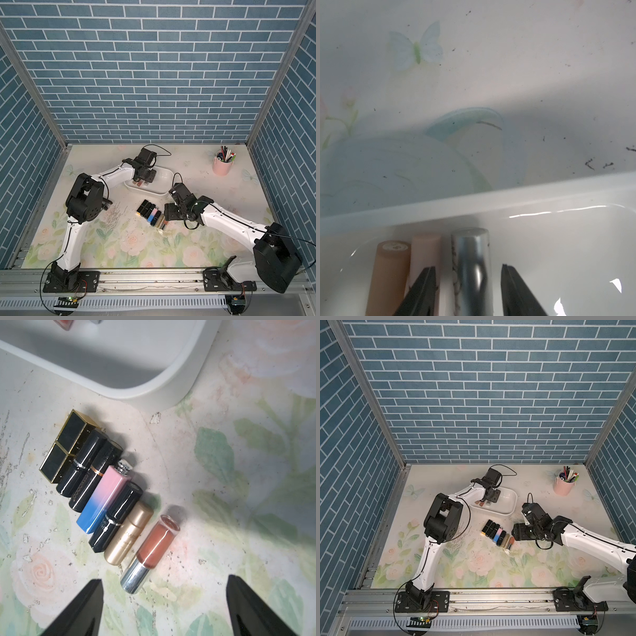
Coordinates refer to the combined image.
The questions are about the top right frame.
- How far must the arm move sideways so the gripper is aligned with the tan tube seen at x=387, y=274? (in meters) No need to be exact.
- left by 0.05 meters
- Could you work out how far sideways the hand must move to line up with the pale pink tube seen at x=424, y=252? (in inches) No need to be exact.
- left by 1 inch
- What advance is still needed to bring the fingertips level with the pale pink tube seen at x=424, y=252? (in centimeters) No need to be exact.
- 1 centimeter
